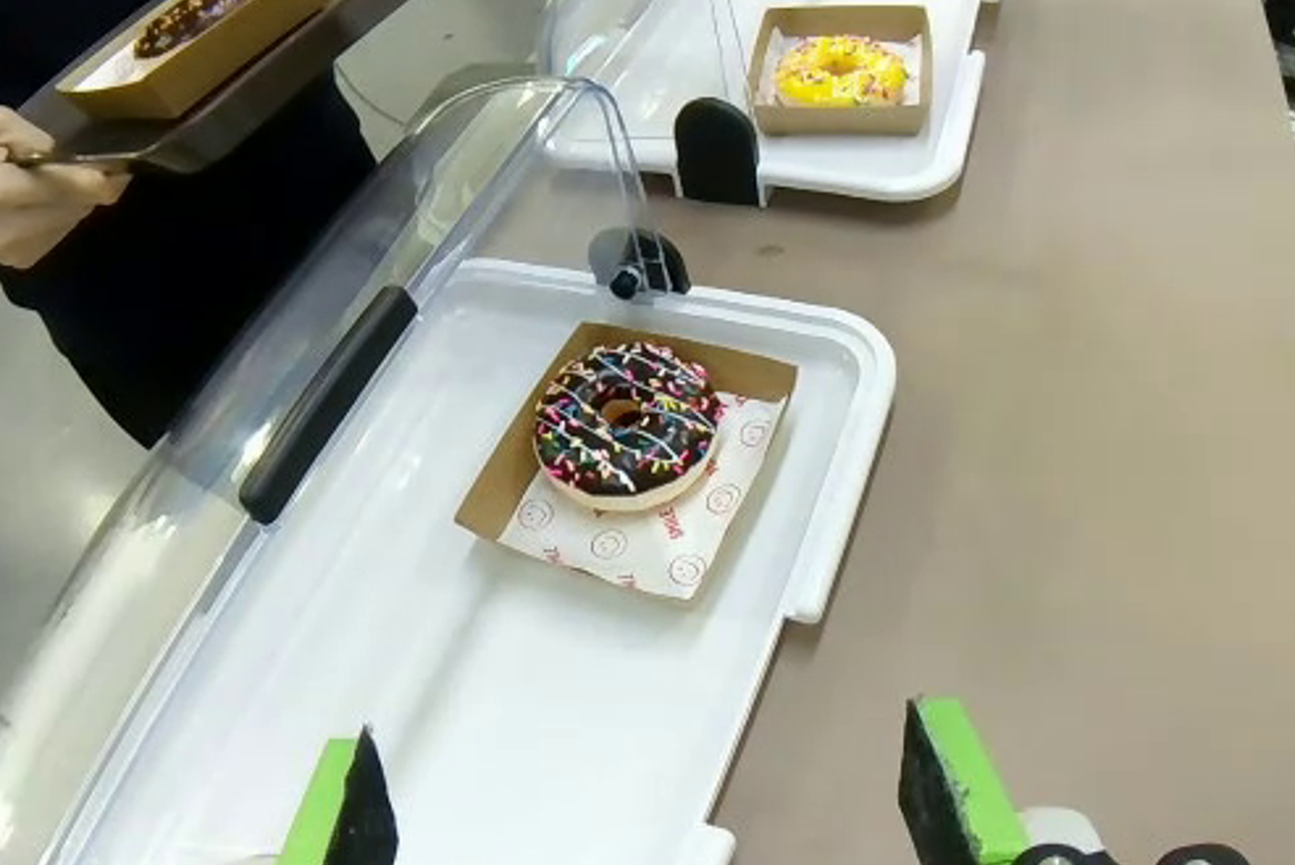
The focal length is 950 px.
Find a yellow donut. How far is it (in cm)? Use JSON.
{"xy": [828, 72], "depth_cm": 64.0}
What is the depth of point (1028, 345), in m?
0.50
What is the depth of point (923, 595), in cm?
42.7
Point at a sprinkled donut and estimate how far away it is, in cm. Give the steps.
Position in the image: (626, 419)
Edges: (586, 504), (664, 349)
Size in pixels = sqrt((664 - 586)^2 + (504 - 349)^2) = 174 px
Physical size: about 9.1 cm
Distance = focal length * physical size / size in pixels = 950 * 9.1 / 174 = 49.7 cm
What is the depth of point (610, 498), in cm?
45.6
